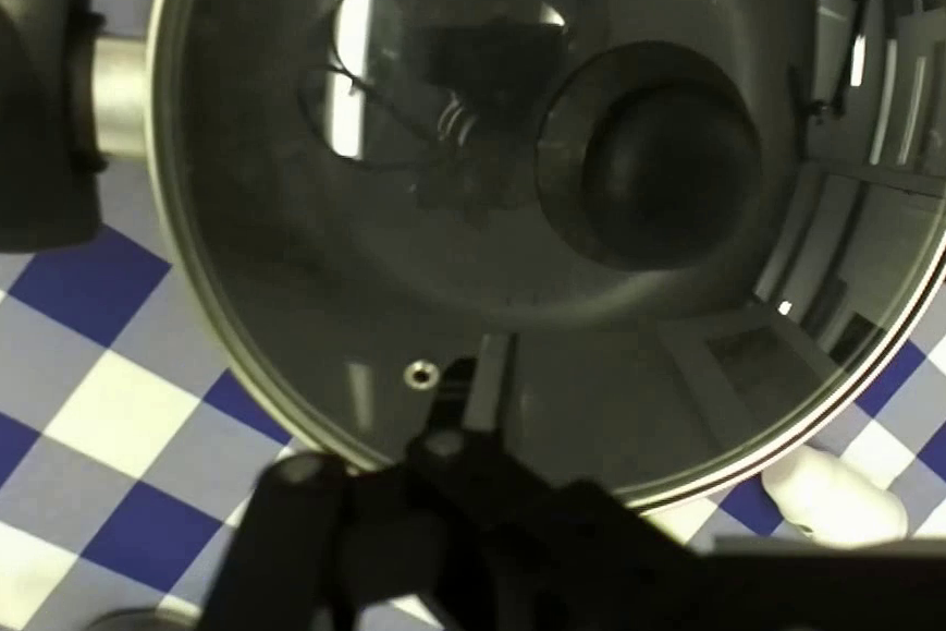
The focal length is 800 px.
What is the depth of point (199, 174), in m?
0.217
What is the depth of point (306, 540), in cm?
9.4
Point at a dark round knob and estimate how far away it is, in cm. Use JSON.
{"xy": [670, 171], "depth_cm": 18.6}
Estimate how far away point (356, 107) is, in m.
0.303
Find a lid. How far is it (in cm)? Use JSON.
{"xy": [573, 114], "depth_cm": 19.2}
